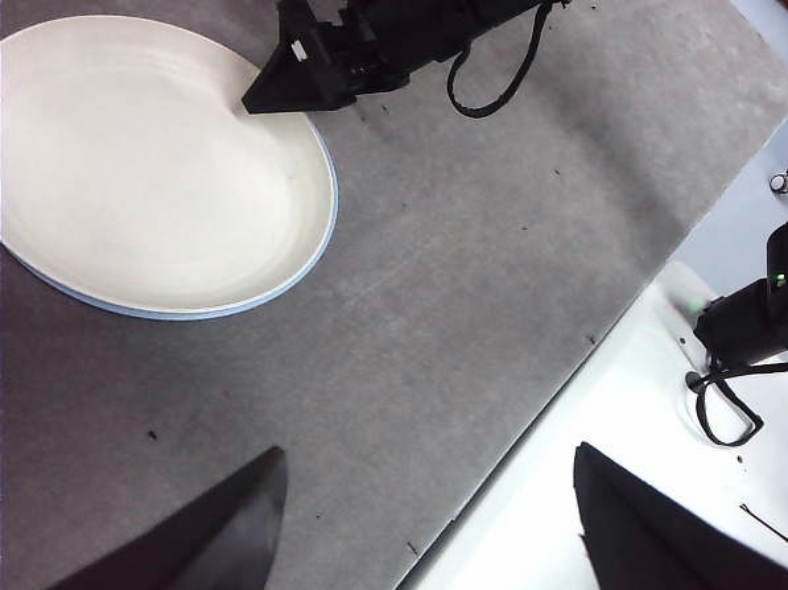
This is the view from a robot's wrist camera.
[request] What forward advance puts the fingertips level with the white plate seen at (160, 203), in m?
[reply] 0.258 meters.
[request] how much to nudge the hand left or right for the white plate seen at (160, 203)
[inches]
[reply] Left: 6.5 inches.
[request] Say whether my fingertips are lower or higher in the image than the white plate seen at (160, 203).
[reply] Lower.
